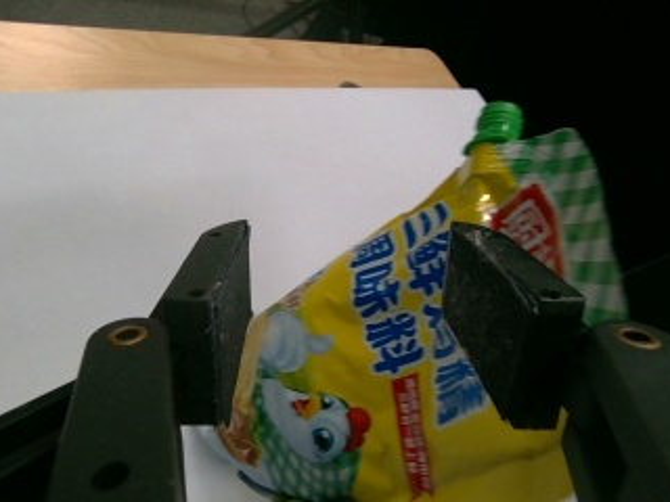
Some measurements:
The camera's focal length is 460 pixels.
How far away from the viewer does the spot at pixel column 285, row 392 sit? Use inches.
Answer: About 7.4 inches
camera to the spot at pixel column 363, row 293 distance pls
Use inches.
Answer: About 7.2 inches
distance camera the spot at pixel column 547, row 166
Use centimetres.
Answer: About 15.4 centimetres
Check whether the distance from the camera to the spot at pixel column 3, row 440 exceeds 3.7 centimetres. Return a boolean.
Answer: True
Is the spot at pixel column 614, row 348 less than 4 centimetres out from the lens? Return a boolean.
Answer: False
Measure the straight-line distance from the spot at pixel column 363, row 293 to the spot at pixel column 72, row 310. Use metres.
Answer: About 0.153 metres
